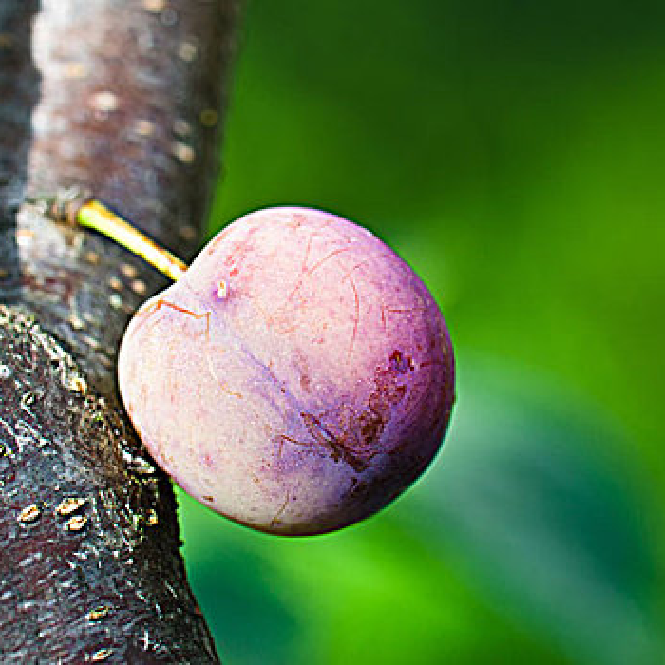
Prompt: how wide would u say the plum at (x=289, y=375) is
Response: The plum at (x=289, y=375): about 3.8 cm.

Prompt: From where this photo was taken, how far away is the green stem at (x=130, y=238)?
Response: Its depth is about 18.9 cm.

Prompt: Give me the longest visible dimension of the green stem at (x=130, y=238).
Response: Estimated 1.5 cm.

